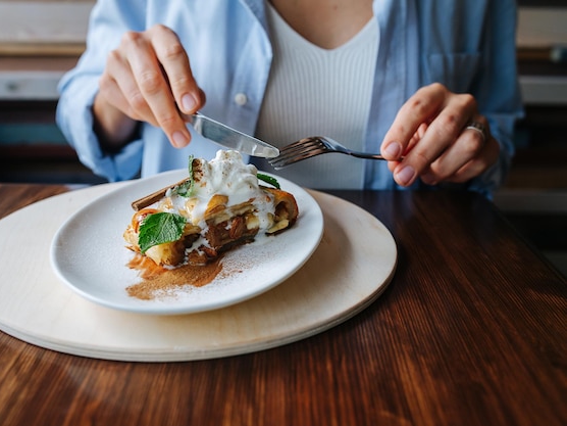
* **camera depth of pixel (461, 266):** 0.684 metres.
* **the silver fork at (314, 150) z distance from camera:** 0.774 metres.
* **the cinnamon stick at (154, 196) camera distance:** 0.721 metres.
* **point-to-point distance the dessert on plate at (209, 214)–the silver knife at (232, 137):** 0.117 metres.
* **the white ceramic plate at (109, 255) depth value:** 0.680 metres.
